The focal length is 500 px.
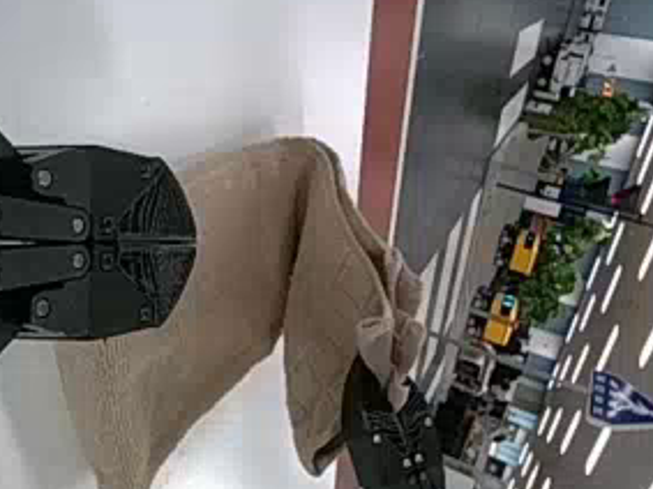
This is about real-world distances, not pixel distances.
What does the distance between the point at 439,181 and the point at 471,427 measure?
21.749 ft

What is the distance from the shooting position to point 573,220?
12931 millimetres

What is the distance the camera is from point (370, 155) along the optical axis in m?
2.868

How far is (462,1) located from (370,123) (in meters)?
1.564

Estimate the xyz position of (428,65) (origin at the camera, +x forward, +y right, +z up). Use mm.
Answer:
(3289, 682, 1197)

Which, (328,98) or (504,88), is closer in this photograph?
(328,98)

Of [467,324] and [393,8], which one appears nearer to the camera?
[393,8]

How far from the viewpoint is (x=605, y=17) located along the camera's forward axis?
1278.6 cm

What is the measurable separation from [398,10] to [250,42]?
8.424ft

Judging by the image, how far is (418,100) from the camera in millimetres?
3308

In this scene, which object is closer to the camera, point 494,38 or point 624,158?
point 494,38

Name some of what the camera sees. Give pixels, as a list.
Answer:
- towel (328, 324)

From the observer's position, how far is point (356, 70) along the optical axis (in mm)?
477

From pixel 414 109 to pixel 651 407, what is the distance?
2.425 metres

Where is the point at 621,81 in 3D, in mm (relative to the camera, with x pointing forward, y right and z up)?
(13083, 8125, 4484)

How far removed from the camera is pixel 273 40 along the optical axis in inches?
14.20

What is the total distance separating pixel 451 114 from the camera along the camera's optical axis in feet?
13.622

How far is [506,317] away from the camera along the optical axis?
25.674 ft
